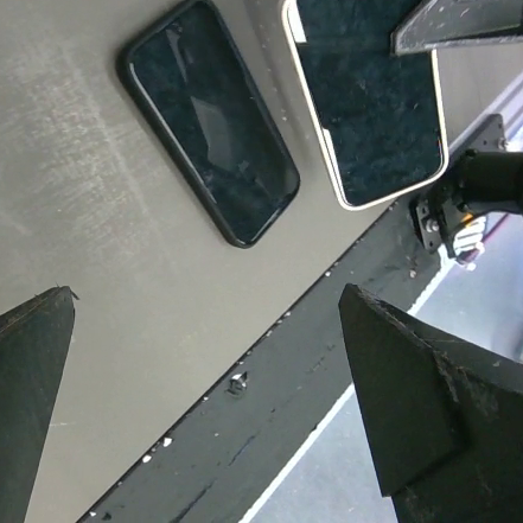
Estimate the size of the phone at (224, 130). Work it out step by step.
Real size ~ 14.9 cm
Edges: (155, 23), (279, 214)
Size in the image = sqrt((279 - 155)**2 + (214 - 23)**2) = 228 px
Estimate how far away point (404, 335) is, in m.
0.101
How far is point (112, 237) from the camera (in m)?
0.266
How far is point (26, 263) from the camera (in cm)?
23.8
